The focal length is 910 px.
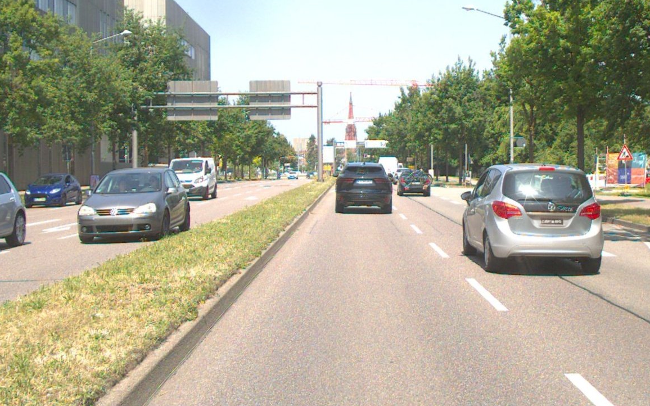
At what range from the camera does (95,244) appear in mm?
18147

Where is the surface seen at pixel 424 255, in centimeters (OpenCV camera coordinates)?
(175, 87, 1600)

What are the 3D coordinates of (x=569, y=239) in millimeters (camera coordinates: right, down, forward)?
(3377, 488, 12374)

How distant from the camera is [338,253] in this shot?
52.5ft

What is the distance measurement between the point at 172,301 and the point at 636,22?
19.6 metres

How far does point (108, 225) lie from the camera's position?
61.7 feet

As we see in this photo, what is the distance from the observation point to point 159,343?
6.89 metres

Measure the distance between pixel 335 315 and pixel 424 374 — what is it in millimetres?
2659

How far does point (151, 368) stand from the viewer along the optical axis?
20.6ft

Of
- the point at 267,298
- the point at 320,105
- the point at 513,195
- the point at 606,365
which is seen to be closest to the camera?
the point at 606,365

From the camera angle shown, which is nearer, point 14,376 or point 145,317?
point 14,376

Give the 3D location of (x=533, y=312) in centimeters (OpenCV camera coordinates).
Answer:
(225, 113, 974)

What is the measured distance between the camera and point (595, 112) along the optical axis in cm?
3529

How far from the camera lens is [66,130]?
2125 inches

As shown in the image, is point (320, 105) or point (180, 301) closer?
point (180, 301)

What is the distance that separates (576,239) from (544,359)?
5463 millimetres

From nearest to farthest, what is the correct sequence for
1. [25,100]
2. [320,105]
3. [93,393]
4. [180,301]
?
[93,393] < [180,301] < [25,100] < [320,105]

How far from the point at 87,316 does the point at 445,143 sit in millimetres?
70932

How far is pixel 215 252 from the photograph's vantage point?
13425 mm

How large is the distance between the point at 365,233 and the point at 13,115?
92.6 feet

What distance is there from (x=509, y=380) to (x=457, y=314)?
9.84 ft

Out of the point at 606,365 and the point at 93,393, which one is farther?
the point at 606,365

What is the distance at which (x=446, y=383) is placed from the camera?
653cm
